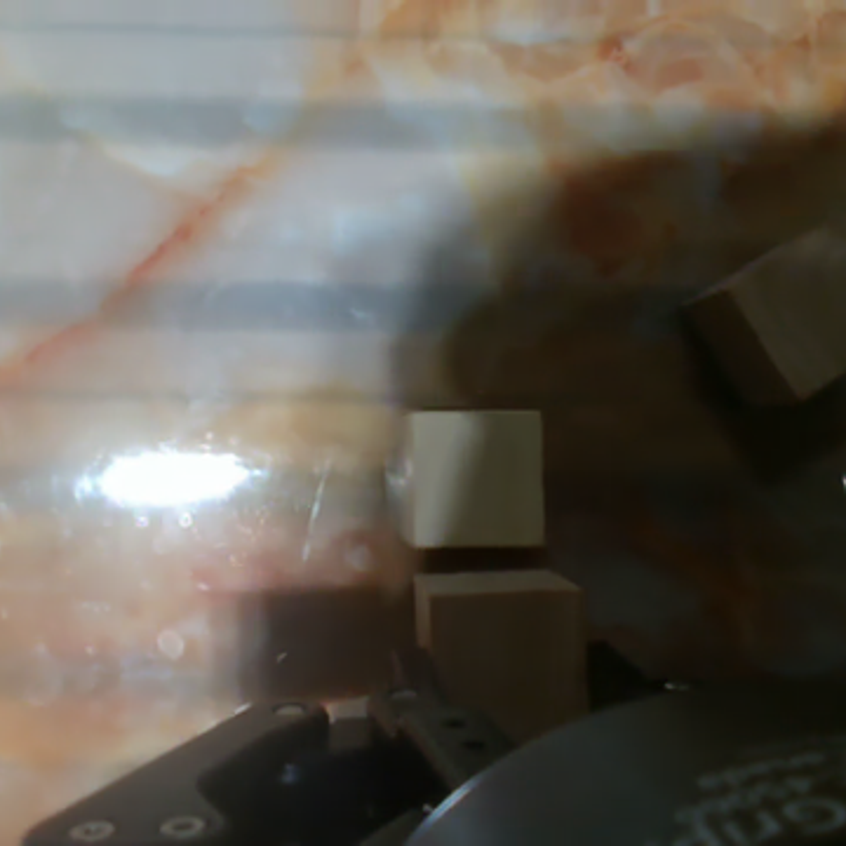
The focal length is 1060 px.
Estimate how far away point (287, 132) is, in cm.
26.4
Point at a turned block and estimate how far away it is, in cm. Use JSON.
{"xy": [468, 494], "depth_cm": 23.2}
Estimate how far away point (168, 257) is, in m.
0.26
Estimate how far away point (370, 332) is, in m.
0.26
